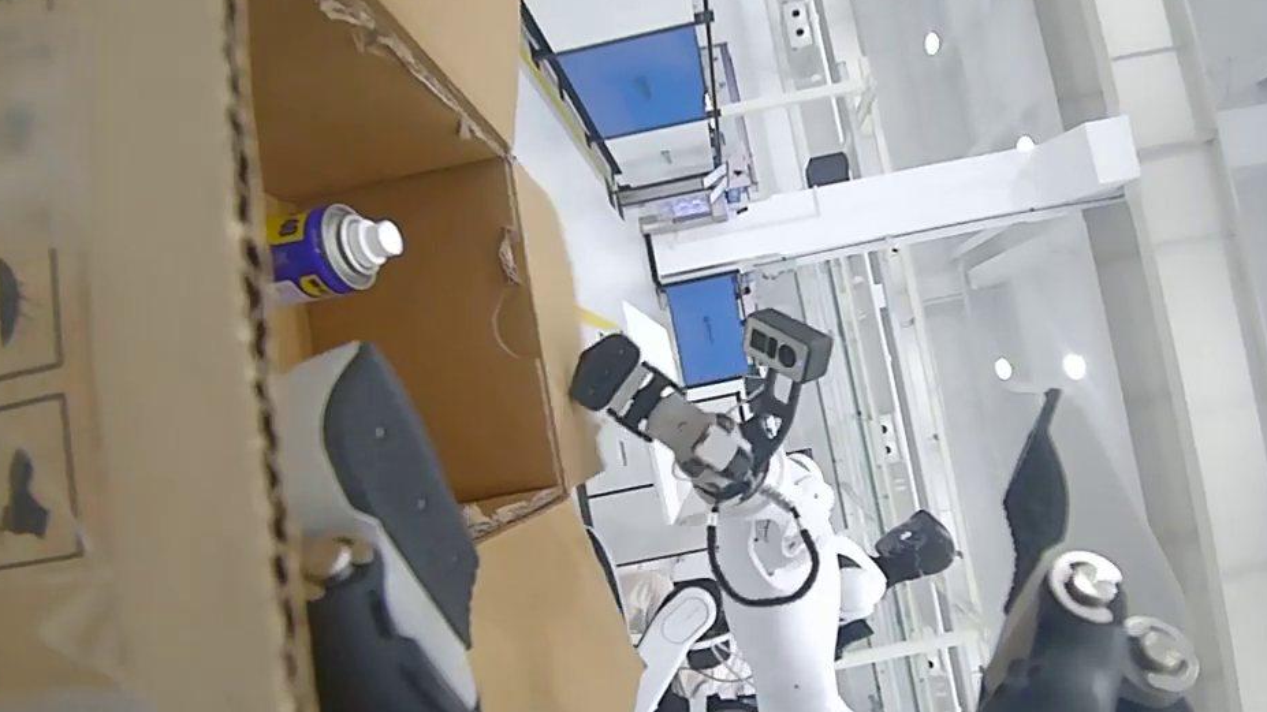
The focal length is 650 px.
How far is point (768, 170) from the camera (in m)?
6.458
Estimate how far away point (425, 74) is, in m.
0.321
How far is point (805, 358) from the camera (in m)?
0.478
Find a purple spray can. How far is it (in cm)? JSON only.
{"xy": [336, 248], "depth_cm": 32.9}
